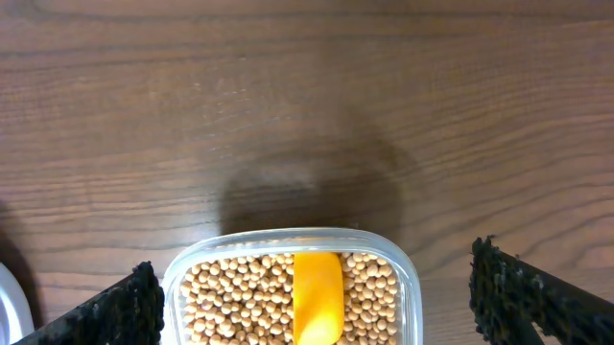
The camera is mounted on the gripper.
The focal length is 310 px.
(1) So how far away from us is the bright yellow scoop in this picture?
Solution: about 0.188 m
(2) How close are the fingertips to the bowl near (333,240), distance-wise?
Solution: about 0.091 m
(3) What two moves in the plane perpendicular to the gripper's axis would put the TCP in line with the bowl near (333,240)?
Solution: right: 0.017 m, down: 0.042 m
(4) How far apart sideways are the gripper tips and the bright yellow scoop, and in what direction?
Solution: right: 0.009 m
